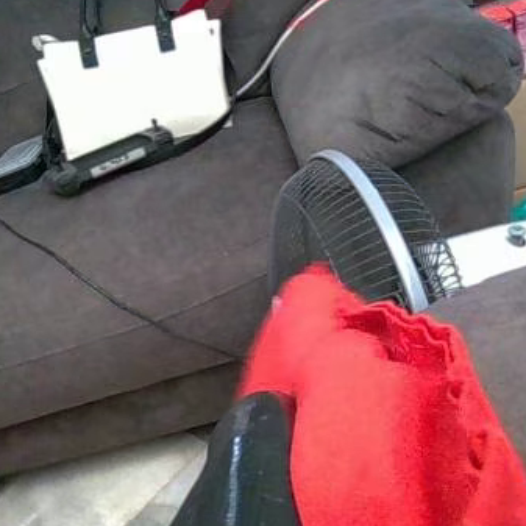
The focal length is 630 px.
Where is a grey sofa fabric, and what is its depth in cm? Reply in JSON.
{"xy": [370, 85], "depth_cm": 71.6}
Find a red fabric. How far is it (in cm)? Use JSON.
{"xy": [412, 490], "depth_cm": 6.4}
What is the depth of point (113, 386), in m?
0.91
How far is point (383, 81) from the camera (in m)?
0.71
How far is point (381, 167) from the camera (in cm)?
55.5
